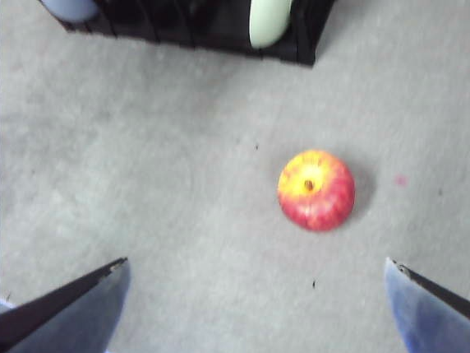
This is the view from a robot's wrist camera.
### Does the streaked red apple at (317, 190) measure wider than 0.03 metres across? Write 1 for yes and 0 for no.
1

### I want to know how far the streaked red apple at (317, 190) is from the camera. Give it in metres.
0.326 metres

